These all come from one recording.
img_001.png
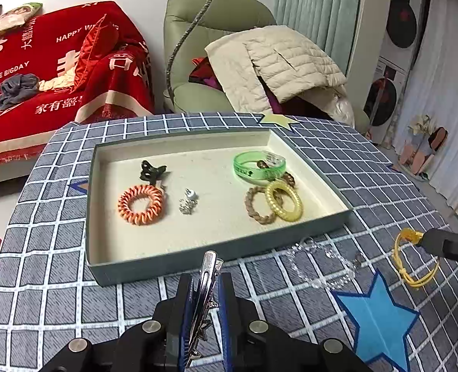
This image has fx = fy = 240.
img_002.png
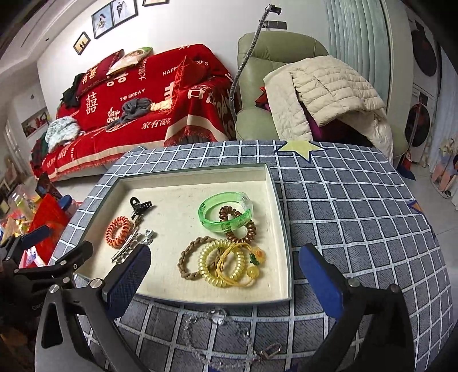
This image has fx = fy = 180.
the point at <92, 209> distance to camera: 302 millimeters
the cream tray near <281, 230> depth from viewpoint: 195 millimeters
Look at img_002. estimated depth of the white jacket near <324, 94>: 450 millimeters
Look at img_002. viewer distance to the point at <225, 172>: 295 millimeters
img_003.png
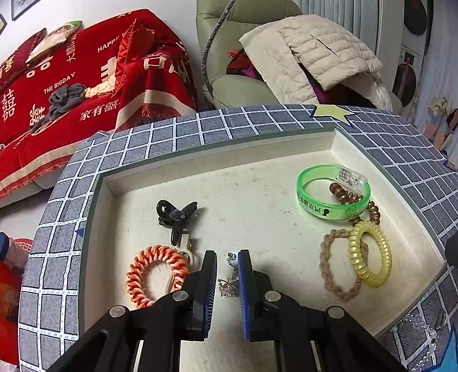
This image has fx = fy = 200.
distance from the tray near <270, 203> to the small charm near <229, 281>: 82 millimeters
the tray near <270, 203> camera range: 188 millimeters
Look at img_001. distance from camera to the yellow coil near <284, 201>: 306 millimeters
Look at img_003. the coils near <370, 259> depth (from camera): 139 millimeters
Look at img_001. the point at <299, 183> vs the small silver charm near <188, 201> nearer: the small silver charm near <188, 201>
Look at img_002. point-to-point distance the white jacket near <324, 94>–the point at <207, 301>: 639 millimeters
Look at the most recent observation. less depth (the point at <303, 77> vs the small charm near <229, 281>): the small charm near <229, 281>
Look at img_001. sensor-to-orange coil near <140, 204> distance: 266 millimeters
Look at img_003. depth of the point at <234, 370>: 90 millimeters
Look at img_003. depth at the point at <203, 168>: 222 millimeters
